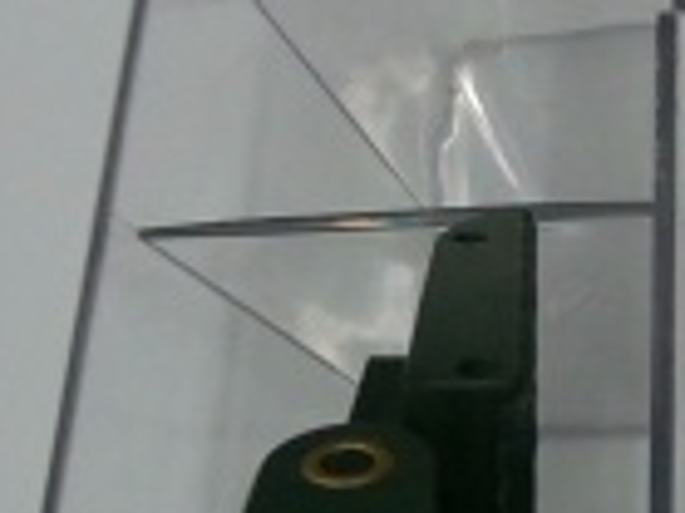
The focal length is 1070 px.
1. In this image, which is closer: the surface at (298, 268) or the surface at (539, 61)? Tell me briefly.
The surface at (298, 268), I think.
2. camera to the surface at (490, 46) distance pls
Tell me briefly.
Roughly 23.2 centimetres from the viewpoint.
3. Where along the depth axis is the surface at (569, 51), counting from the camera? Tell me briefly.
Approximately 22.4 centimetres.
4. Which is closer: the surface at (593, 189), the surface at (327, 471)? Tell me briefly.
The surface at (327, 471) sits closer.
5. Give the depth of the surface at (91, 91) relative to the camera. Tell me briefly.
Its depth is about 27.1 centimetres.
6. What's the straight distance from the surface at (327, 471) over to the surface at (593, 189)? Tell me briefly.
Somewhere around 14.5 centimetres.
